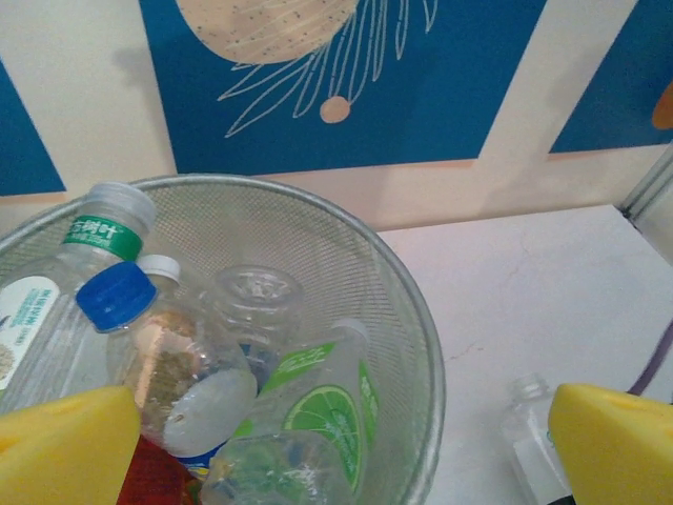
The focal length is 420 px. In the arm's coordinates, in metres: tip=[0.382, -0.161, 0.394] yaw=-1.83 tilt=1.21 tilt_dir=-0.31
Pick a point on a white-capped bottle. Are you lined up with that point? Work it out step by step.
White-capped bottle: at (106, 220)
Spot straight below the gripper: below the image
Gap right in the image ≈ -0.115 m
Gap up in the image ≈ 0.122 m
Image right, in the arm's axes = (cos(yaw), sin(yaw)) = (cos(-1.83), sin(-1.83)) = (-0.256, -0.967)
Image up, in the arm's axes = (-sin(yaw), cos(yaw)) = (0.967, -0.256)
Move = gap right × image right + gap up × image up = -0.115 × (-0.256, -0.967) + 0.122 × (0.967, -0.256) = (0.147, 0.080) m
Goal = tip + move = (0.382, -0.161) + (0.147, 0.080) = (0.529, -0.081) m
Distance to move = √(0.147² + 0.080²) = 0.167 m
Lined up (within 0.02 m)? 0.167 ≥ 0.02, so no
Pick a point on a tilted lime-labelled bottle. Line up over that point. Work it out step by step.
Tilted lime-labelled bottle: at (317, 404)
Spot straight below the gripper: below the image
Gap right in the image ≈ 0.001 m
Gap up in the image ≈ 0.044 m
Image right, in the arm's axes = (cos(yaw), sin(yaw)) = (cos(-1.83), sin(-1.83)) = (-0.256, -0.967)
Image up, in the arm's axes = (-sin(yaw), cos(yaw)) = (0.967, -0.256)
Move = gap right × image right + gap up × image up = 0.001 × (-0.256, -0.967) + 0.044 × (0.967, -0.256) = (0.042, -0.012) m
Goal = tip + move = (0.382, -0.161) + (0.042, -0.012) = (0.424, -0.173) m
Distance to move = √(0.042² + (-0.012)²) = 0.044 m
Already lined up (within 0.02 m)? 0.044 ≥ 0.02, so no
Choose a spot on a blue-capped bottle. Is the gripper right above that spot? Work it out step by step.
Blue-capped bottle: at (119, 298)
Spot straight below the gripper: below the image
Gap right in the image ≈ -0.087 m
Gap up in the image ≈ 0.066 m
Image right, in the arm's axes = (cos(yaw), sin(yaw)) = (cos(-1.83), sin(-1.83)) = (-0.256, -0.967)
Image up, in the arm's axes = (-sin(yaw), cos(yaw)) = (0.967, -0.256)
Move = gap right × image right + gap up × image up = -0.087 × (-0.256, -0.967) + 0.066 × (0.967, -0.256) = (0.086, 0.067) m
Goal = tip + move = (0.382, -0.161) + (0.086, 0.067) = (0.468, -0.094) m
Distance to move = √(0.086² + 0.067²) = 0.109 m
Lined up (within 0.02 m)? 0.109 ≥ 0.02, so no
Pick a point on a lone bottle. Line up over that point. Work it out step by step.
Lone bottle: at (528, 433)
Spot straight below the gripper: below the image
Gap right in the image ≈ 0.236 m
Gap up in the image ≈ 0.116 m
Image right, in the arm's axes = (cos(yaw), sin(yaw)) = (cos(-1.83), sin(-1.83)) = (-0.256, -0.967)
Image up, in the arm's axes = (-sin(yaw), cos(yaw)) = (0.967, -0.256)
Move = gap right × image right + gap up × image up = 0.236 × (-0.256, -0.967) + 0.116 × (0.967, -0.256) = (0.052, -0.258) m
Goal = tip + move = (0.382, -0.161) + (0.052, -0.258) = (0.434, -0.419) m
Distance to move = √(0.052² + (-0.258)²) = 0.263 m
Already lined up (within 0.02 m)? 0.263 ≥ 0.02, so no
